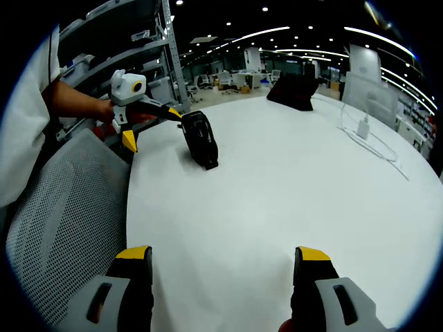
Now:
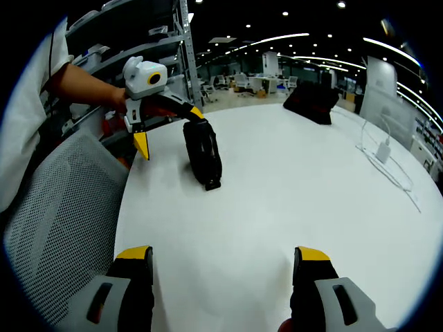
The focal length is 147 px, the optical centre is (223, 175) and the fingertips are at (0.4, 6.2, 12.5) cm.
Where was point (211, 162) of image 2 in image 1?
[208, 146]
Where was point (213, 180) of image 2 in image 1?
[211, 160]
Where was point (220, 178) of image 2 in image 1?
[217, 160]
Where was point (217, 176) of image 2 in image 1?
[214, 157]
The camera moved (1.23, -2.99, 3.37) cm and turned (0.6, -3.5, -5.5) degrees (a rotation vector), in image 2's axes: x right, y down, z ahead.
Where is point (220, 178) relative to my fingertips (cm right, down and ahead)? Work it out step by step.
Same point in image 1: (217, 160)
Lens distortion: small
Corrected for the turn = (217, 160) rotated by (-0.6, 3.5, 5.5) degrees = (227, 161)
Disparity in y = 161 - 178 = -17 px
Pixels from centre = 161 - 175 = -14 px
Depth = (focal length × move down - pixels from centre × move ahead) / disparity = (147 × (-2.99) - (-14) × 3.37) / (-17) = (-439.53 - (-47.18)) / (-17) = -392.35 / (-17) = 23.1 cm
Right of the camera = (x - centre x) × depth / focal length = (220 - 223) × 23.1 / 147 = -0.5 cm
Down from the camera = (y - centre y) × depth / focal length = (178 - 175) × 23.1 / 147 = 0.5 cm
From the fingertips = (right, down, depth) - fingertips = (-0.5, 0.5, 23.1) - (0.4, 6.2, 12.5) = (-0.9, -5.7, 10.6) cm
Is that point where the fingertips would close? no
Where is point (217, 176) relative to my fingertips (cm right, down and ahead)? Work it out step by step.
Same point in image 1: (214, 157)
Lens distortion: small
Corrected for the turn = (214, 157) rotated by (-0.6, 3.5, 5.5) degrees = (225, 158)
Disparity in y = 158 - 176 = -18 px
Pixels from centre = 158 - 175 = -17 px
Depth = (focal length × move down - pixels from centre × move ahead) / disparity = (147 × (-2.99) - (-17) × 3.37) / (-18) = (-439.53 - (-57.29)) / (-18) = -382.24 / (-18) = 21.2 cm
Right of the camera = (x - centre x) × depth / focal length = (217 - 223) × 21.2 / 147 = -0.9 cm
Down from the camera = (y - centre y) × depth / focal length = (176 - 175) × 21.2 / 147 = 0.1 cm
From the fingertips = (right, down, depth) - fingertips = (-0.9, 0.1, 21.2) - (0.4, 6.2, 12.5) = (-1.3, -6.1, 8.7) cm
Is that point where the fingertips would close? no
